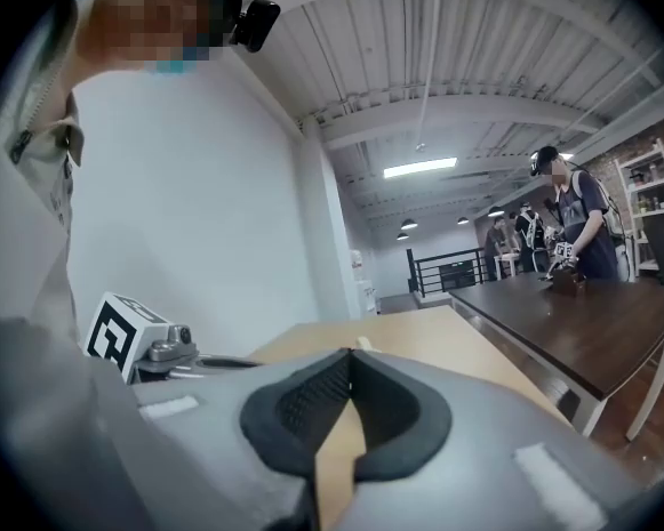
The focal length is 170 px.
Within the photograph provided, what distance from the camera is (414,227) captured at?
4.884 metres

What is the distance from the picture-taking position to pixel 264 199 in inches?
44.76

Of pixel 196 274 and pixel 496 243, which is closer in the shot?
pixel 196 274

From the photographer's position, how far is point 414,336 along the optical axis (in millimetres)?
630

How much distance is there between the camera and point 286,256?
1277 mm

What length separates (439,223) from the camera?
15.259 ft

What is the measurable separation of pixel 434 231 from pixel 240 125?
5333 millimetres

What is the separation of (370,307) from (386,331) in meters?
1.653

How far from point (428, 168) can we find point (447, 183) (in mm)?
1993

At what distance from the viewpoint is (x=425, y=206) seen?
4348 millimetres

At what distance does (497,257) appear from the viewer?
2.345 metres

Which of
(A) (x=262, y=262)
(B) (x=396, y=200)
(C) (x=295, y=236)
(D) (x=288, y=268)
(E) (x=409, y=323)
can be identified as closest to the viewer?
(E) (x=409, y=323)

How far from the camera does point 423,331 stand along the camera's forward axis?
2.130ft

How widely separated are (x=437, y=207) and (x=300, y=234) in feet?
16.094

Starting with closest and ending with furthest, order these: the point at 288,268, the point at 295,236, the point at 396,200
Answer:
1. the point at 288,268
2. the point at 295,236
3. the point at 396,200

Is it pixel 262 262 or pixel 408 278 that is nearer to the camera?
pixel 262 262

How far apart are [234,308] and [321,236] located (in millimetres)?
1073

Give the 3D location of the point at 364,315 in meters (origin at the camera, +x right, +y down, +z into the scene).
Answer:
(0.411, 0.657, 2.164)

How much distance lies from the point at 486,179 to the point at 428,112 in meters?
3.370

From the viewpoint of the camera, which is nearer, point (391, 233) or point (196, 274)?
point (196, 274)

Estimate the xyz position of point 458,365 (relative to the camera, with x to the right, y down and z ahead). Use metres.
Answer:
(0.344, 0.282, 0.362)

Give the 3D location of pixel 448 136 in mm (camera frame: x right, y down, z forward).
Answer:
(1934, -2241, 2144)

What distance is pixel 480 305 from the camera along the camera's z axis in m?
0.698
